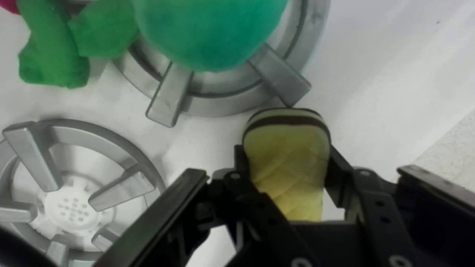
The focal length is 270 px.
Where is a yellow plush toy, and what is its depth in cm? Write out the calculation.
Pixel: (289, 174)
Edges: (248, 159), (327, 168)
Size in pixels = √((327 - 248)² + (168 - 159)²) = 80 px
Physical size ≈ 4.3 cm
Depth = focal length × physical size / size in pixels = 270 × 4.3 / 80 = 14.5 cm
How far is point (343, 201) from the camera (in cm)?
13.9
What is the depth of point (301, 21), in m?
0.150
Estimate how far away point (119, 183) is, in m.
0.182
